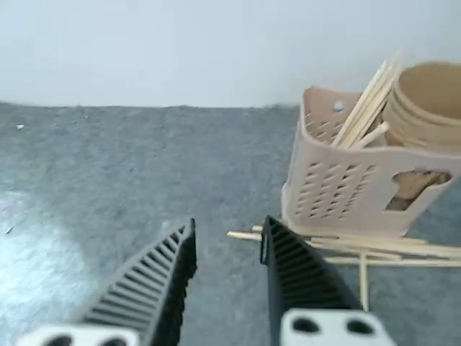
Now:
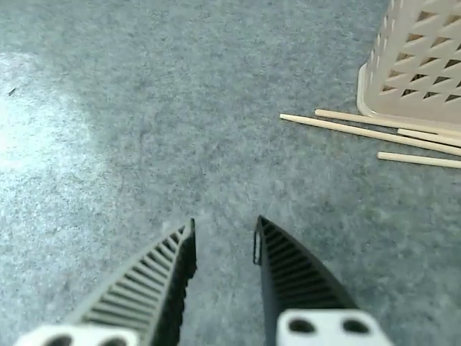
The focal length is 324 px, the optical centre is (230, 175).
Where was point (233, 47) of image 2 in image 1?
[189, 174]
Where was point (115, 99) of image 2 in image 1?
[99, 228]
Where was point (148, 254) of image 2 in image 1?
on the gripper
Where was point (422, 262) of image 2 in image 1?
hidden
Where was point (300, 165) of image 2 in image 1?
[246, 271]
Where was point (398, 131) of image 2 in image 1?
[311, 239]
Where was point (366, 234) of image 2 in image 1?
hidden
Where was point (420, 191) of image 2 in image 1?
hidden
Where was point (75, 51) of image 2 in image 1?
[61, 187]
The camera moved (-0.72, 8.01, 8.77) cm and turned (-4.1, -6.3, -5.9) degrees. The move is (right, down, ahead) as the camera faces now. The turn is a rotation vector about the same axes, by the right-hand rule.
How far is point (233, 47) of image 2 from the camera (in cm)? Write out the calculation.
Match in image 1: (189, 174)
Lens distortion: small
With the camera's turn undone = (189, 174) rotated by (4.1, 6.3, 5.9) degrees = (226, 149)
Parallax in y = 149 - 47 = 102 px
Pixels from centre = 149 - 175 = -26 px
Depth = (focal length * move down - pixels from centre * move ahead) / parallax = (324 * 8.01 - (-26) * 8.77) / 102 = (2595.24 - (-228.02)) / 102 = 2823.26 / 102 = 27.7 cm
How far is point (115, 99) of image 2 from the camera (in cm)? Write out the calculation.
Match in image 1: (99, 228)
Lens distortion: small
With the camera's turn undone = (99, 228) rotated by (4.1, 6.3, 5.9) degrees = (136, 192)
Parallax in y = 192 - 99 = 93 px
Pixels from centre = 192 - 175 = 17 px
Depth = (focal length * move down - pixels from centre * move ahead) / parallax = (324 * 8.01 - 17 * 8.77) / 93 = (2595.24 - 149.09) / 93 = 2446.15 / 93 = 26.3 cm
